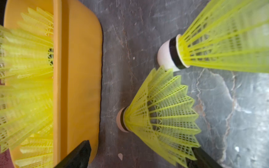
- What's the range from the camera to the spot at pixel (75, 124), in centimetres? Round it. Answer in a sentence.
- The distance from the camera to the spot at pixel (75, 124) is 11 cm.
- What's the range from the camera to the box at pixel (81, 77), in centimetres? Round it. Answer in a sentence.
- The distance from the camera to the box at pixel (81, 77) is 12 cm.
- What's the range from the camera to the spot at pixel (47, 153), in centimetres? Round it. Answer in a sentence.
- The distance from the camera to the spot at pixel (47, 153) is 13 cm.
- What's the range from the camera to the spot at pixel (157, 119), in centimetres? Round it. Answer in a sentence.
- The distance from the camera to the spot at pixel (157, 119) is 11 cm.
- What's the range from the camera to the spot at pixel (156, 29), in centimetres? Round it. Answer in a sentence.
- The distance from the camera to the spot at pixel (156, 29) is 12 cm.
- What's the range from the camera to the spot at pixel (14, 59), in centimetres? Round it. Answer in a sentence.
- The distance from the camera to the spot at pixel (14, 59) is 11 cm.
